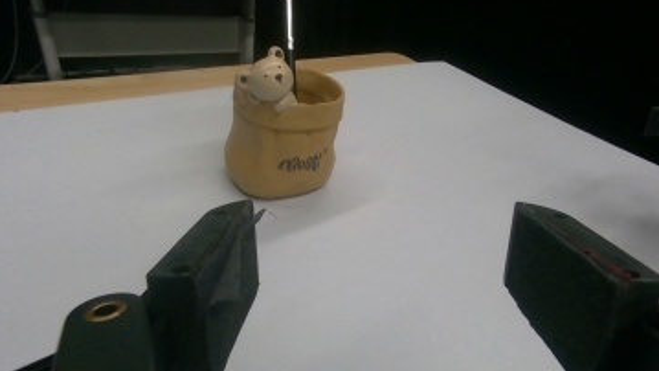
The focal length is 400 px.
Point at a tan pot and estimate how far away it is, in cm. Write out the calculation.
Location: (279, 149)
Opposite edges: (232, 126), (332, 140)
Size in pixels = √((332 - 232)² + (140 - 126)²) = 101 px
True size ≈ 7.1 cm
Depth = focal length · true size / size in pixels = 400 · 7.1 / 101 = 28.1 cm
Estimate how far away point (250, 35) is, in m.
1.707
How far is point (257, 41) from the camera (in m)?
2.143
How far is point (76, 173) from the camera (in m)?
0.279
